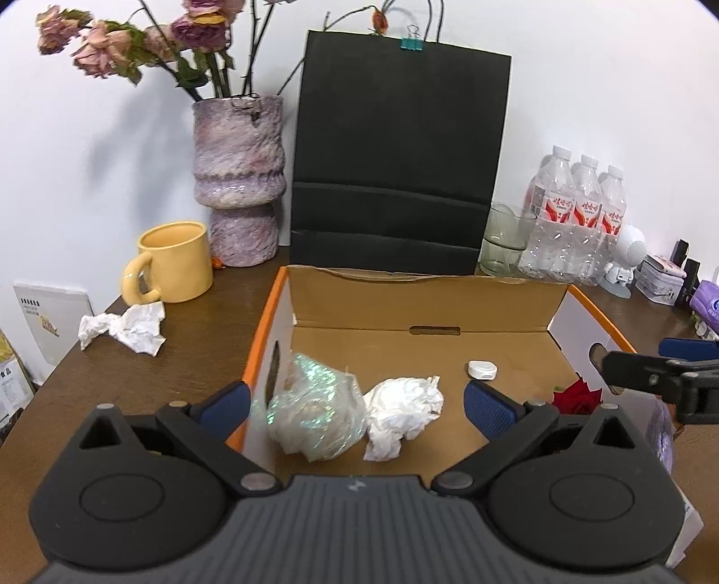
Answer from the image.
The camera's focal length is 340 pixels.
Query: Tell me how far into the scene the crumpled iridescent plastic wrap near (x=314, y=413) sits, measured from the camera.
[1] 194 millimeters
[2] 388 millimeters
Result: 1
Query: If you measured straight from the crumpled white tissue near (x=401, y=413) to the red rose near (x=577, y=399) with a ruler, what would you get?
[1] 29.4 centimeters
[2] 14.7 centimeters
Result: 2
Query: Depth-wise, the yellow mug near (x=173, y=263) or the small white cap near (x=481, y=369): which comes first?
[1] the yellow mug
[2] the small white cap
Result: 2
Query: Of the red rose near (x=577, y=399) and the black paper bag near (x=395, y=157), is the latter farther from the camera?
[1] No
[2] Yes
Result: 2
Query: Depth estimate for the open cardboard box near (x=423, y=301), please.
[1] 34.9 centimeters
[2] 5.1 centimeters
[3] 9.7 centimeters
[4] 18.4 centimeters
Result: 1
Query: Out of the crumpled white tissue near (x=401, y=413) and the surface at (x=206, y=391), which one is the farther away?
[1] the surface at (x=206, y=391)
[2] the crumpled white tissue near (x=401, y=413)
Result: 1
